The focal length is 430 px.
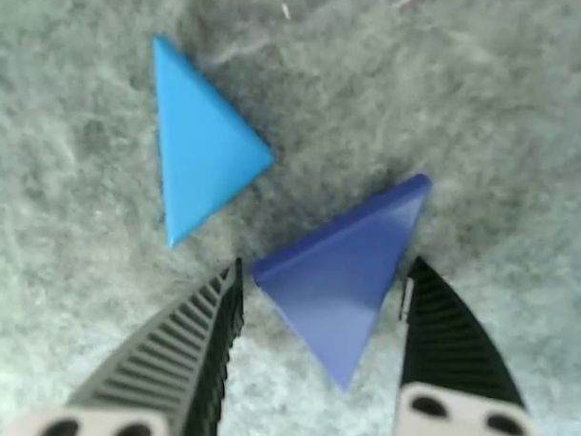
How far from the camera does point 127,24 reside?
93mm

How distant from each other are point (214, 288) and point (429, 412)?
0.060 m

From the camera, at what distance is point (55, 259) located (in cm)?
11.3

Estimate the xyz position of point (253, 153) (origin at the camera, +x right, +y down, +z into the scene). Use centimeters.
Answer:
(-0.8, -1.4, 9.5)

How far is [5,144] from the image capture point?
0.335 ft

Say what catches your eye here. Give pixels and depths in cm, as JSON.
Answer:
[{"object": "dark blue triangle", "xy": [342, 274], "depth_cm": 10.9}]

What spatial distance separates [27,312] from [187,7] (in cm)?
9.2

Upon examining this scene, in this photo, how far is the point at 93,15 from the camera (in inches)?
3.61

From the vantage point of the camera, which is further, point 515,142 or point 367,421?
point 367,421

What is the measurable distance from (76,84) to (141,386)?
0.221ft

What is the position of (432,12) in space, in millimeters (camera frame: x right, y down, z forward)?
(31, -44, 93)

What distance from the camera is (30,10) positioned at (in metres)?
0.091

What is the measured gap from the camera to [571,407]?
140mm

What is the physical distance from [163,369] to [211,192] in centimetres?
3.9

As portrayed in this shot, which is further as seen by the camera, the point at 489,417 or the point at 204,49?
the point at 204,49

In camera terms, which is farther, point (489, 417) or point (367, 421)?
point (367, 421)

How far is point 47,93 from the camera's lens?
9.8 centimetres

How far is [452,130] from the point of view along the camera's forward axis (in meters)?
0.104
